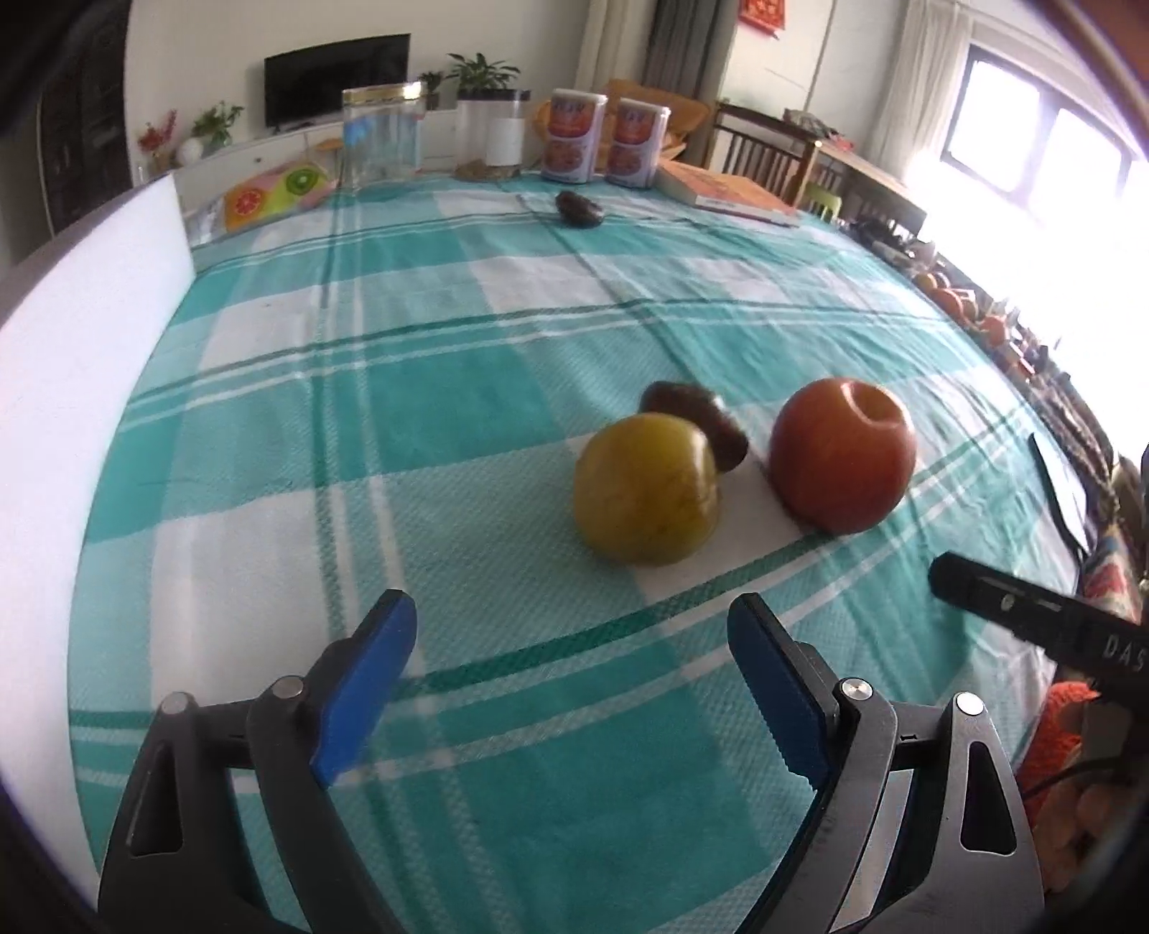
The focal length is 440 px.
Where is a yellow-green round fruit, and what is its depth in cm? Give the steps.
Pixel: (644, 475)
Opposite edges: (646, 413), (646, 564)
Apparent size = 564 - 413 = 151 px
Physical size: about 4.5 cm
Depth = focal length * physical size / apparent size = 440 * 4.5 / 151 = 13.1 cm
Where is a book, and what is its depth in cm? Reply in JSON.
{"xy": [696, 186], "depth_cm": 45.9}
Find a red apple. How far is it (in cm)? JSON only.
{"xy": [844, 442], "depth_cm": 14.0}
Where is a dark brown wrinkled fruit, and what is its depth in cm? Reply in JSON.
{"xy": [684, 400], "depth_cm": 15.3}
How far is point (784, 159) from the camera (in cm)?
155.4
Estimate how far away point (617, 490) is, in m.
0.13
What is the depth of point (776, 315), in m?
0.30
